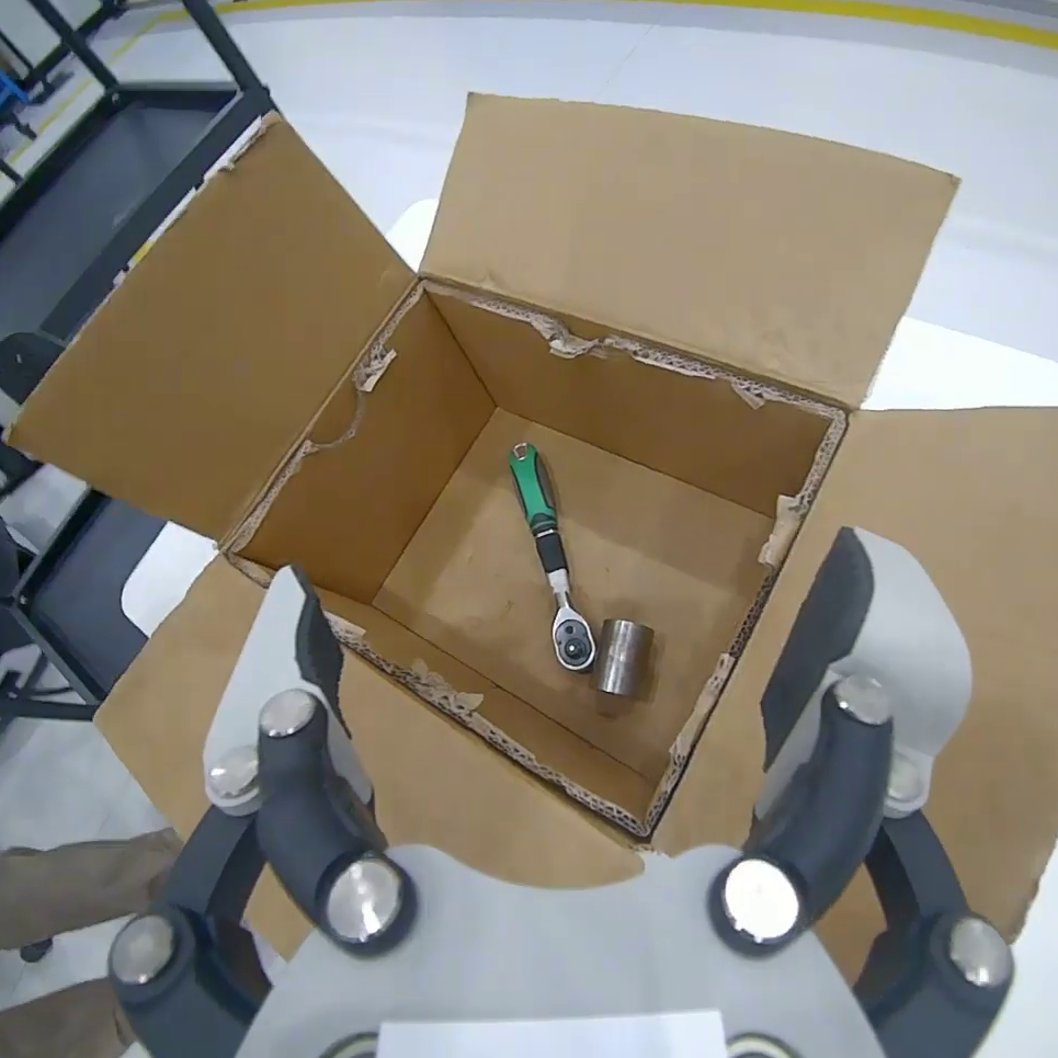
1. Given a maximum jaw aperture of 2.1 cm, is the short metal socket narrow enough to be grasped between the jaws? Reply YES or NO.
NO.
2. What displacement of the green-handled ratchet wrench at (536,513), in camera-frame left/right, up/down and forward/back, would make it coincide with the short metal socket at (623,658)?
Right: 6.6 cm / down: 9.9 cm / back: 6.3 cm.
